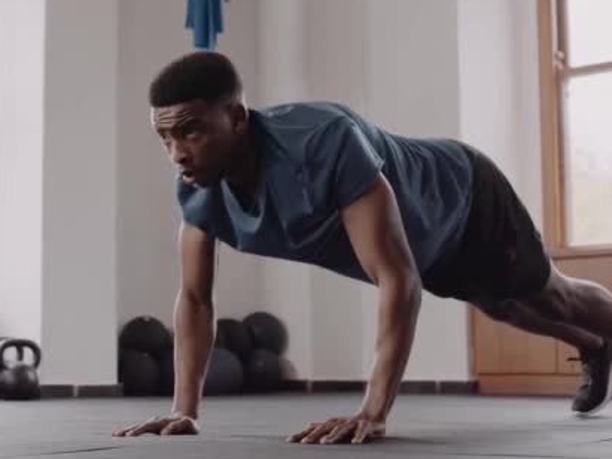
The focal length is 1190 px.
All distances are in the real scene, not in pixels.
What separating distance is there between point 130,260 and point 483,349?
1.95 metres

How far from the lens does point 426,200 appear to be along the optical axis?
8.25 ft

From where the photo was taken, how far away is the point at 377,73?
633 centimetres

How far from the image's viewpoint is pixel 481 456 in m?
1.99

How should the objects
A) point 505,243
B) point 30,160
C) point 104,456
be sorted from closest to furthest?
1. point 104,456
2. point 505,243
3. point 30,160

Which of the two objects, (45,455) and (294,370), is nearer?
(45,455)

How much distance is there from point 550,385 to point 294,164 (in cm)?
369

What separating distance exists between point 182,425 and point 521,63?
4.23 m

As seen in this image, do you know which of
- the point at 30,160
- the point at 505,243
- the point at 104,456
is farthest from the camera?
the point at 30,160

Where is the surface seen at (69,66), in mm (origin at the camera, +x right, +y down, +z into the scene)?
(-1158, -798, 5806)

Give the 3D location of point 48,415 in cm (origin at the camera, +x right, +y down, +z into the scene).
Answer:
(-85, 61, 391)

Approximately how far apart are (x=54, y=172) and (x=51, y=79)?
1.47 feet

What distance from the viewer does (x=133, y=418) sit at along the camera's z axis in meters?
3.73

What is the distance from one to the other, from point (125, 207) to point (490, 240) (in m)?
3.95

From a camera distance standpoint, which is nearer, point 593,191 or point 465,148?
point 465,148

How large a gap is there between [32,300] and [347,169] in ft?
12.4

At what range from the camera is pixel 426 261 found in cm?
254

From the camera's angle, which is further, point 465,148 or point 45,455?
point 465,148

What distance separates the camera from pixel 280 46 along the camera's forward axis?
698 centimetres

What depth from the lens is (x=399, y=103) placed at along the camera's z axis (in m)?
6.21

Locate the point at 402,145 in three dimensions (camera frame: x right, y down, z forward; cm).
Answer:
(21, -18, 256)

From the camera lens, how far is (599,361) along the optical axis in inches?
127

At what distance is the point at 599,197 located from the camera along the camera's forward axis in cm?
603
